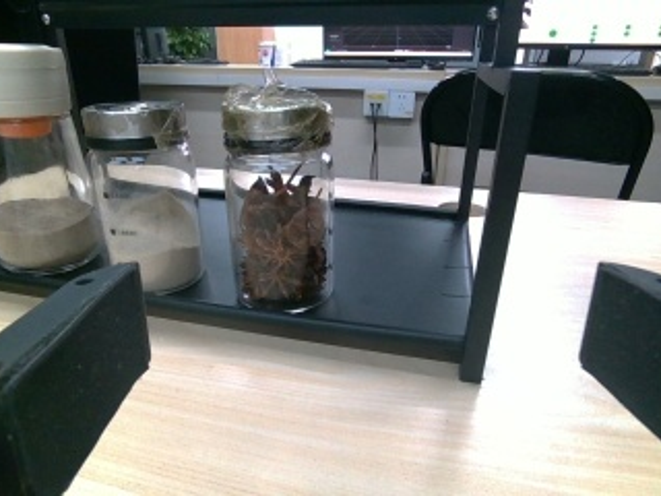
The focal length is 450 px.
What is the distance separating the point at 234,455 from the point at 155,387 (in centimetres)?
6.2

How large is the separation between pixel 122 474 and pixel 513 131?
7.74 inches

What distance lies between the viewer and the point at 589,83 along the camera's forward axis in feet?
2.776

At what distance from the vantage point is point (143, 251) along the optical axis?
0.893ft

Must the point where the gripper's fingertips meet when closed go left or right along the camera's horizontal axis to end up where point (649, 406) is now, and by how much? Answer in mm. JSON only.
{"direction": "right", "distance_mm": 49}

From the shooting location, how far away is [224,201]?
458 mm

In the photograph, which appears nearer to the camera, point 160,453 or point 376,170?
point 160,453

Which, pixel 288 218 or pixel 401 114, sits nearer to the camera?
pixel 288 218

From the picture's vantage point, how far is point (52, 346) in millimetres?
63

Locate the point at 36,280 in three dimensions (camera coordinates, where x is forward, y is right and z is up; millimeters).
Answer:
(295, -197, -21)

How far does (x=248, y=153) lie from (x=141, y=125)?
68 millimetres

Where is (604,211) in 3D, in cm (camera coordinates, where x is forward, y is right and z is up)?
(51.1, 30.9, 4.1)

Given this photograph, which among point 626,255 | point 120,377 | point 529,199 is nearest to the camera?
point 120,377

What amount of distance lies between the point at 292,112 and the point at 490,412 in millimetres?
173

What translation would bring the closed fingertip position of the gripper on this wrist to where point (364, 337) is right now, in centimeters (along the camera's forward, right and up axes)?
(13.0, 1.1, -4.0)

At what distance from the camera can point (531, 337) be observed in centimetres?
27.4

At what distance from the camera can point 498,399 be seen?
0.729 ft

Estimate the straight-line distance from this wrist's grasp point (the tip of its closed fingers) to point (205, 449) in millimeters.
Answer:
122

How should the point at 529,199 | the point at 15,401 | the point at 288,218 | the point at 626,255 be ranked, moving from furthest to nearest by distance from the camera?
the point at 529,199 → the point at 626,255 → the point at 288,218 → the point at 15,401

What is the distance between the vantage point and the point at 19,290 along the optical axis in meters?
0.307

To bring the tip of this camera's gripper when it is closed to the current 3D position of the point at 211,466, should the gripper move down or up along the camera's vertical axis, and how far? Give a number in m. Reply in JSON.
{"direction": "down", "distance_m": 0.079}

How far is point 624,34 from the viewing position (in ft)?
5.044

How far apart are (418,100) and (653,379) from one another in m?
1.609

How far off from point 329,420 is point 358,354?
2.12 inches

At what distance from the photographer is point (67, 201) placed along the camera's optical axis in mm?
306

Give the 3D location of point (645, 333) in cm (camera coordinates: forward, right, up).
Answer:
(7.9, 5.5, -1.5)

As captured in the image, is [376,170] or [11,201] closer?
[11,201]
